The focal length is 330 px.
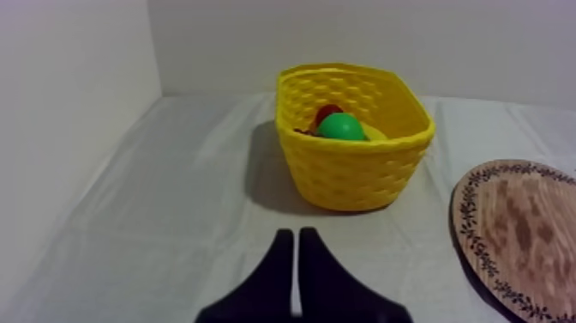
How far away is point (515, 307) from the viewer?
26.1 cm

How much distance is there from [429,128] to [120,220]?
0.424m

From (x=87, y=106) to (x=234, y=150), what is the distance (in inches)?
10.48

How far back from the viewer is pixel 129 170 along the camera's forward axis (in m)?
0.520

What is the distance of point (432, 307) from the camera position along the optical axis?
29.4 cm

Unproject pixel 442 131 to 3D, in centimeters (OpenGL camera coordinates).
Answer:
(28.7, 6.2, -56.5)

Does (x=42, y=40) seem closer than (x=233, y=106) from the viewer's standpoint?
Yes

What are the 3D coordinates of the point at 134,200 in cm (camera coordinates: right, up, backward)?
(-22.9, -5.4, -45.6)

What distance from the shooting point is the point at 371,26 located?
0.628 metres

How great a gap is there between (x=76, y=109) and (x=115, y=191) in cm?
14.8

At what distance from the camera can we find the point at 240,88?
72.5cm

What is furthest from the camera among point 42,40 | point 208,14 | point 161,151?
point 208,14

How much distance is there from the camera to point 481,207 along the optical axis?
0.395m

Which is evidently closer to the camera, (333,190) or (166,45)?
(333,190)

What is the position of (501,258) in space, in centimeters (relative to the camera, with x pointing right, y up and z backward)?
(25.4, -11.1, -32.3)

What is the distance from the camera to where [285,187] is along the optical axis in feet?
1.502

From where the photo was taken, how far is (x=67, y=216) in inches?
16.79

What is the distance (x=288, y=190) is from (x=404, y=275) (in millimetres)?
194

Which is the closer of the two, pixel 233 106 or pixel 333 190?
pixel 333 190

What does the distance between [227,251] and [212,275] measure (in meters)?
0.037

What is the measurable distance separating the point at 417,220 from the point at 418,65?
40.6cm

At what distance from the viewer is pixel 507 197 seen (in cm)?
40.6

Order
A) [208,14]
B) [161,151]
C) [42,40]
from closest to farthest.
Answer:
[42,40], [161,151], [208,14]
